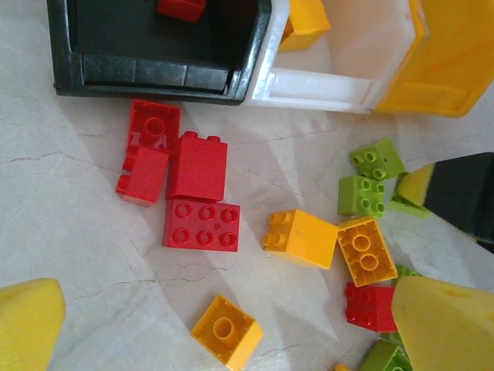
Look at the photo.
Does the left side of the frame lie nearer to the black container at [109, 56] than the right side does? yes
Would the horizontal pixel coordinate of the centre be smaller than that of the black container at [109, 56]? no
